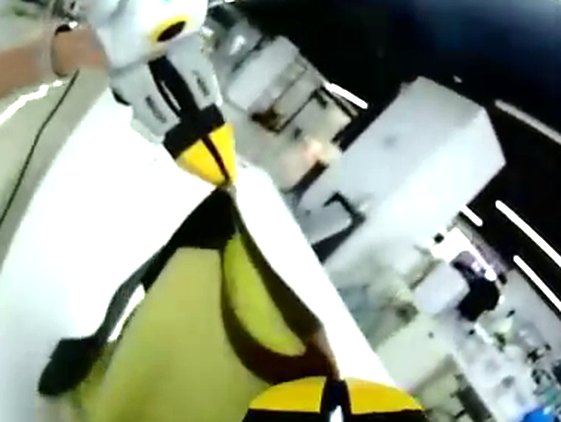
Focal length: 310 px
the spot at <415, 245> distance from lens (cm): 261
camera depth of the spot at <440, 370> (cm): 212
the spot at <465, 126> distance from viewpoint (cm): 255
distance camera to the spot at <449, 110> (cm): 277
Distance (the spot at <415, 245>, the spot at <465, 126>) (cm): 126
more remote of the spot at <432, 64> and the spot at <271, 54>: spot at <271, 54>
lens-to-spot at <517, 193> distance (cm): 377
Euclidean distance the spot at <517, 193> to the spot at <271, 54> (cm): 494
